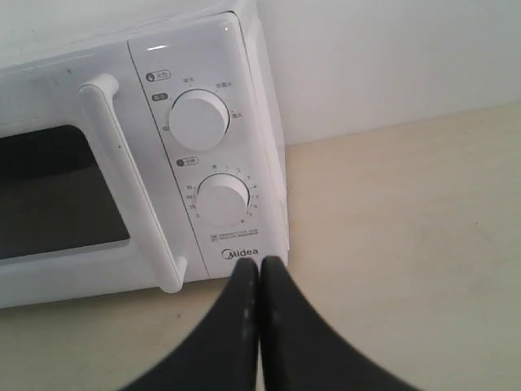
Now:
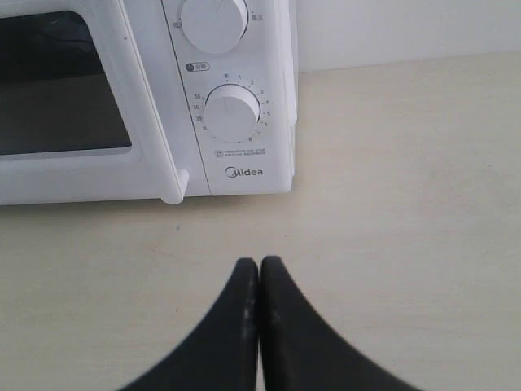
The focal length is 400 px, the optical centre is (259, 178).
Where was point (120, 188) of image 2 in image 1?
[120, 280]
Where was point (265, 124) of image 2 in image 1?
[255, 206]
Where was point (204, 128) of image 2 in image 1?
[198, 215]
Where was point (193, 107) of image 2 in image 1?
[186, 197]
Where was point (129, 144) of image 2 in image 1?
[128, 237]
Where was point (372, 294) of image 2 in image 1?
hidden
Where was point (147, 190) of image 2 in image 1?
[147, 280]
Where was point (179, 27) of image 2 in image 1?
[168, 130]
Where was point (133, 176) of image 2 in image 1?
[132, 267]
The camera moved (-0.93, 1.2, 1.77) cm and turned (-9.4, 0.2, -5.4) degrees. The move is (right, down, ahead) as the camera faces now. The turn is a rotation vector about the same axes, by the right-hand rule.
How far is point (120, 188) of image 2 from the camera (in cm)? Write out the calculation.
Same point in image 1: (120, 280)
Lens distortion: small
With the camera's turn undone = (120, 280) rotated by (9.4, -0.2, 5.4) degrees = (116, 199)
Disparity in y = 199 − 188 = 11 px
Pixels from centre = 199 − 178 = 21 px
Depth = (focal length × move down − pixels from centre × move ahead) / disparity = (400 × 1.2 − 21 × 1.77) / 11 = (480 − 37.17) / 11 = 442.83 / 11 = 40.3 cm
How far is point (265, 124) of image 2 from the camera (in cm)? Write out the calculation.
Same point in image 1: (255, 206)
Lens distortion: small
With the camera's turn undone = (255, 206) rotated by (9.4, -0.2, 5.4) degrees = (254, 140)
Disparity in y = 140 − 124 = 16 px
Pixels from centre = 140 − 178 = -38 px
Depth = (focal length × move down − pixels from centre × move ahead) / disparity = (400 × 1.2 − (-38) × 1.77) / 16 = (480 − (-67.26)) / 16 = 547.26 / 16 = 34.2 cm
